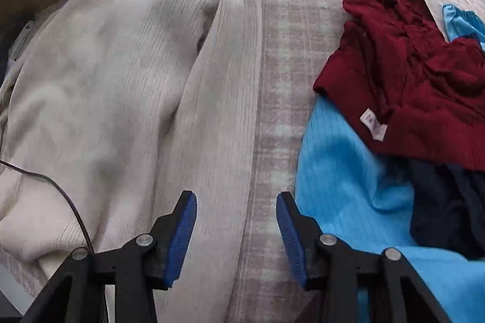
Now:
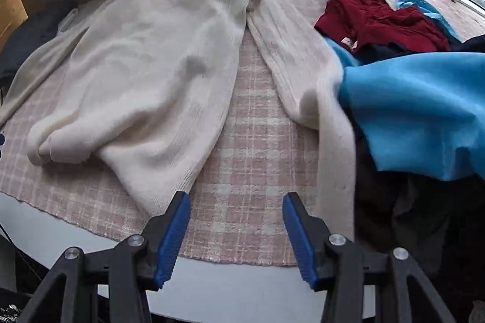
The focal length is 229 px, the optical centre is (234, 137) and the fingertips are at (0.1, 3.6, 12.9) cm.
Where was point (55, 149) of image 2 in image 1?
[4, 246]
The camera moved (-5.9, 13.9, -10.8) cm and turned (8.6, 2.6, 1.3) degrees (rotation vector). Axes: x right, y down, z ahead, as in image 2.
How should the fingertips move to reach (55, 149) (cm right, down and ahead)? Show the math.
Match in image 1: (4, 246)
Lens distortion: too large to triangulate
Estimated depth ≈ 20.9 cm
Right of the camera ≈ -21.1 cm
Down from the camera ≈ 1.4 cm
Offset = (right, down, depth) - fingertips = (-21.1, 1.4, 20.9) - (0.1, 3.6, 12.9) = (-21.2, -2.2, 8.0) cm
If I closed now, would that point be between the fingertips? no
